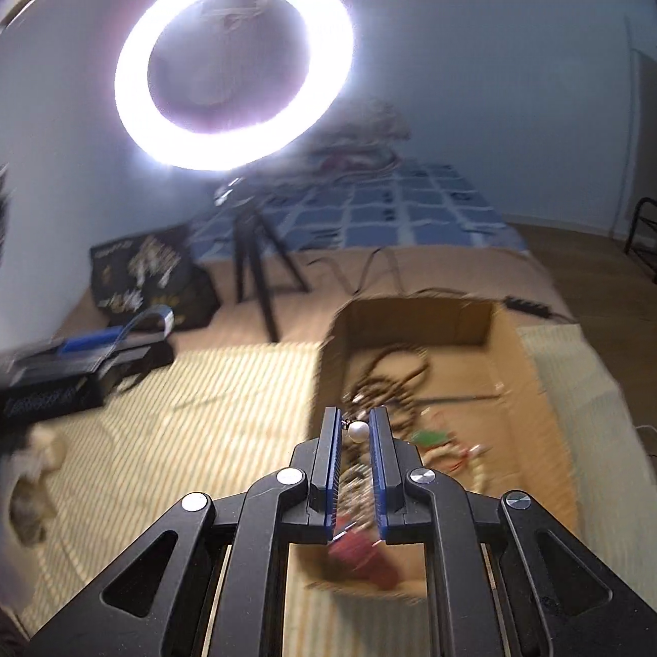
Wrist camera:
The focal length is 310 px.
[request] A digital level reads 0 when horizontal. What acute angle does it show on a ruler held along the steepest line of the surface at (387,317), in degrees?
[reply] 84°.
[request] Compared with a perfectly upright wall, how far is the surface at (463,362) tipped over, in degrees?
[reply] 88°.
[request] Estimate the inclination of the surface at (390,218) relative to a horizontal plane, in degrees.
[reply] 1°.
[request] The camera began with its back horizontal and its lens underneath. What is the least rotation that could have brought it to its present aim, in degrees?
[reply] 52°.
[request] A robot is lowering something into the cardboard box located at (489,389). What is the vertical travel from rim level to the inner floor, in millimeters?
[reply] 56 millimetres.
